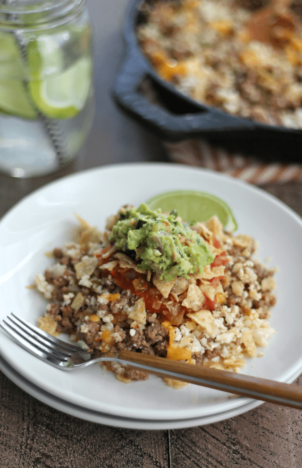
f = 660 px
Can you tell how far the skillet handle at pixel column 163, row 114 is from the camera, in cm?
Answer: Its depth is about 49.0 centimeters.
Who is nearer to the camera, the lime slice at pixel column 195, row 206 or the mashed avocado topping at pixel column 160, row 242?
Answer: That's the mashed avocado topping.
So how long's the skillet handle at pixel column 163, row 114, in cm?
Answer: 11.0 centimeters or so.
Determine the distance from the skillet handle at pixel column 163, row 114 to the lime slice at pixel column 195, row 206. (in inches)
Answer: approx 3.0 inches
